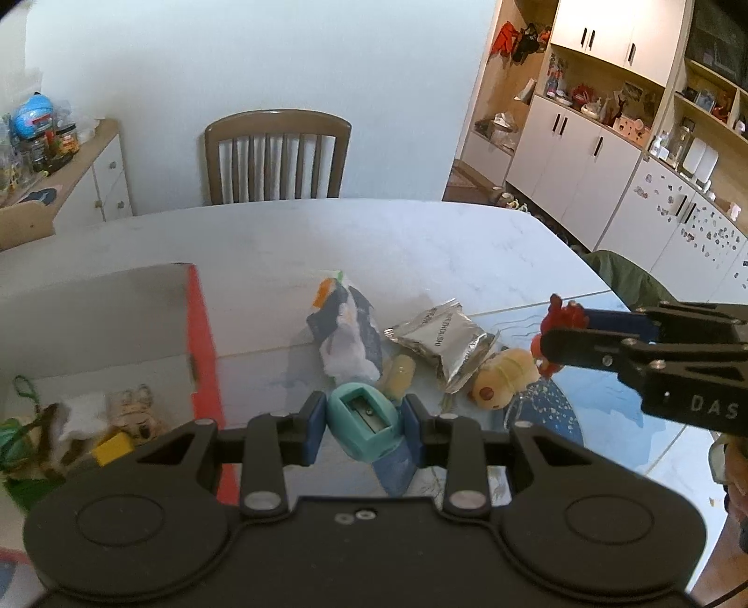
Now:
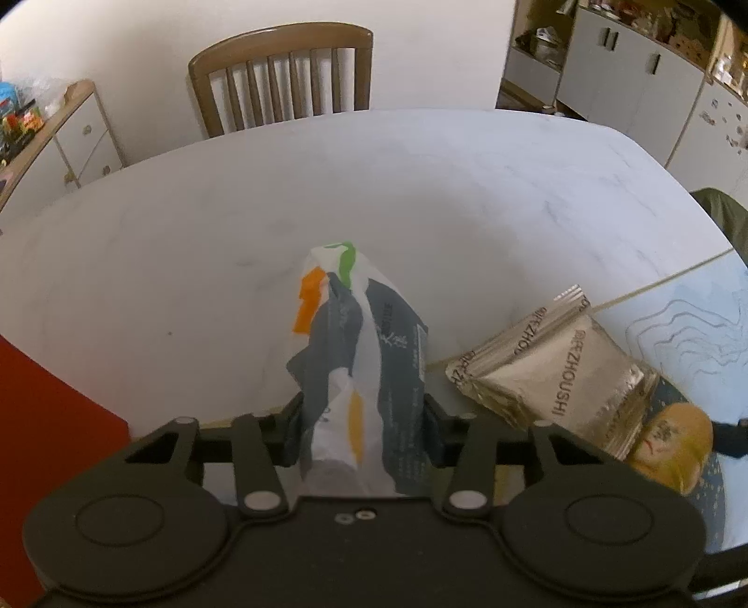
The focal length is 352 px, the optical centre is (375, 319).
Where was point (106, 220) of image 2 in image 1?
[160, 238]
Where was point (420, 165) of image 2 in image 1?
[370, 233]
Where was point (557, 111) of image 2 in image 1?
[506, 192]
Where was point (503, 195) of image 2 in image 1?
[420, 253]
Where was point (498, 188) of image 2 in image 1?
[417, 249]
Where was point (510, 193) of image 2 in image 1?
[425, 252]
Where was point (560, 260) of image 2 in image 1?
[450, 290]
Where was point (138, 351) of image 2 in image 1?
hidden
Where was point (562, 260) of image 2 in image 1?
[451, 290]
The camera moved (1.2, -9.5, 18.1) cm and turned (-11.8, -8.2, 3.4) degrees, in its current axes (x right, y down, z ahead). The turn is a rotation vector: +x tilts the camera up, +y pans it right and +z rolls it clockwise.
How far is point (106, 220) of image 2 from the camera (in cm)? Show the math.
Same point in image 1: (160, 238)
Lens distortion: too large to triangulate
Depth: about 27.3 cm
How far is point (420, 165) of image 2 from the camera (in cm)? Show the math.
Same point in image 1: (370, 233)
Lens distortion: too large to triangulate
Depth: about 31.5 cm
